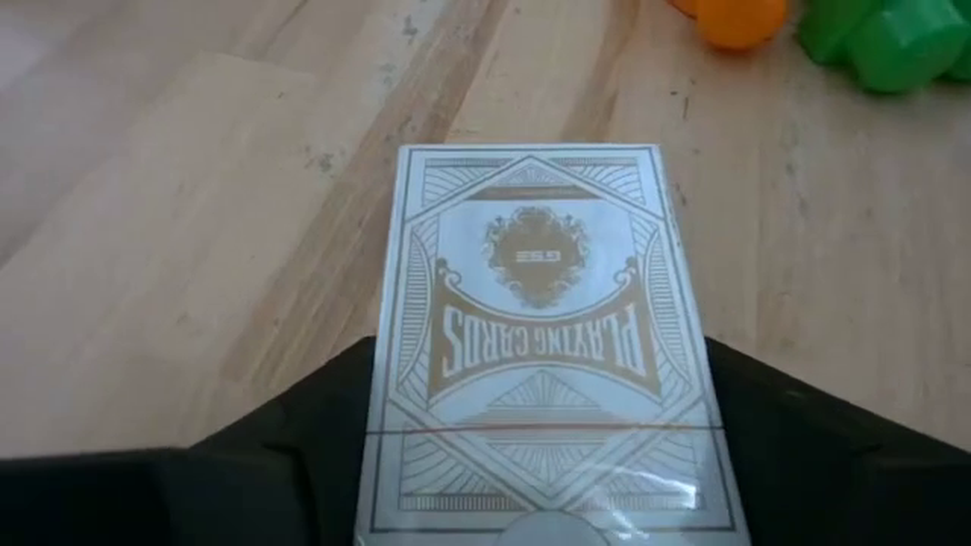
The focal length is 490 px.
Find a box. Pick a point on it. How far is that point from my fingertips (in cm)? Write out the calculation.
Where the fingertips would meet: at (536, 359), depth ≈ 10.9 cm
Box: at (531, 304), depth ≈ 10.0 cm
Forward = object depth - fingertip depth = 10.0 - 10.9 = -0.9 cm
Right of the fingertips ≈ -0.2 cm
Down from the fingertips ≈ -1.3 cm
Distance = √(forward² + right² + down²) = √((-0.9)² + (-0.2)² + (-1.3)²) = 1.6 cm
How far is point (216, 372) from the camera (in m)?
0.108
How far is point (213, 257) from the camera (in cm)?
12.1
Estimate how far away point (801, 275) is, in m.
0.122
